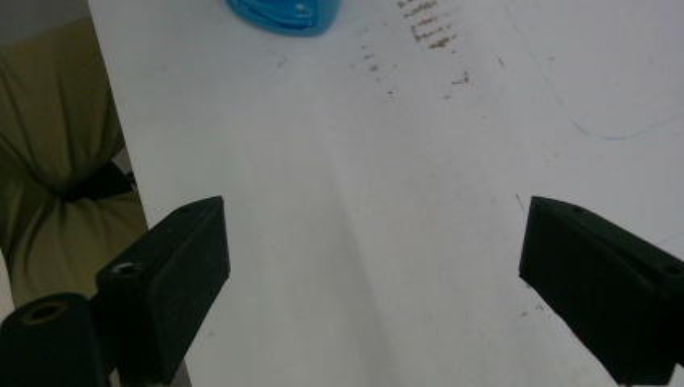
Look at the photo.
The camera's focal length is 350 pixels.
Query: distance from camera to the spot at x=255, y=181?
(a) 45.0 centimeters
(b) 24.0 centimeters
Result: (b)
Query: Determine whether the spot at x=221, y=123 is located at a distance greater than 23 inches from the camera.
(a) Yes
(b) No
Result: (b)
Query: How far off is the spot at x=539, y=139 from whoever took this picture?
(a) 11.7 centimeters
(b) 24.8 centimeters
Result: (b)
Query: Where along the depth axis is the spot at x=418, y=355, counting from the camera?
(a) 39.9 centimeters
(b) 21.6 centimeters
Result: (b)
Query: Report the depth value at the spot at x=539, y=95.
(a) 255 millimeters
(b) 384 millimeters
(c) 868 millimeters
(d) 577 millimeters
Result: (a)
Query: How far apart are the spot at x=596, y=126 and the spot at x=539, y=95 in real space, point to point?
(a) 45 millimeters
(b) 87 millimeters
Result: (a)
